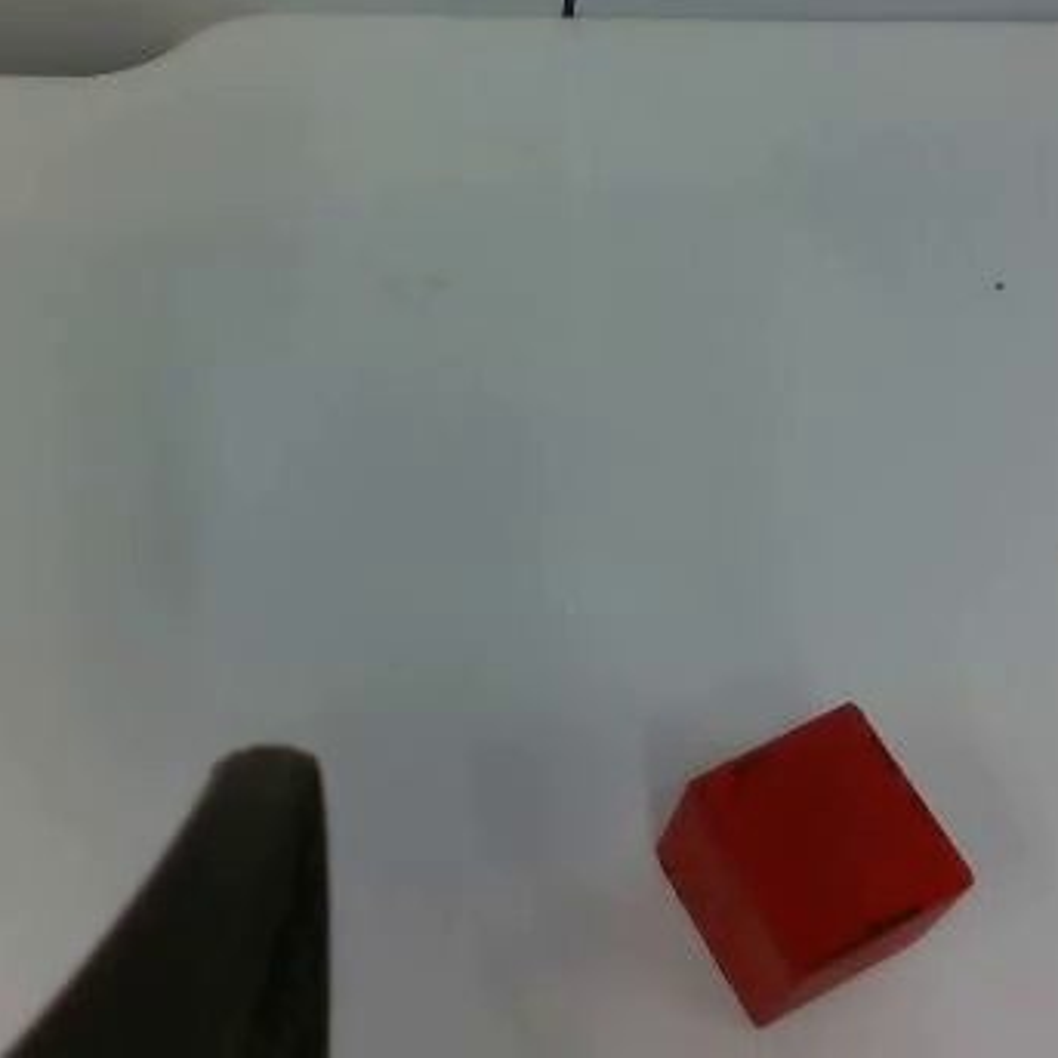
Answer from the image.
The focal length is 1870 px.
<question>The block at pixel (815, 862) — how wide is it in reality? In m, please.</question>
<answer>0.066 metres</answer>
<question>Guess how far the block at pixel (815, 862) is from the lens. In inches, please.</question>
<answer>17.3 inches</answer>
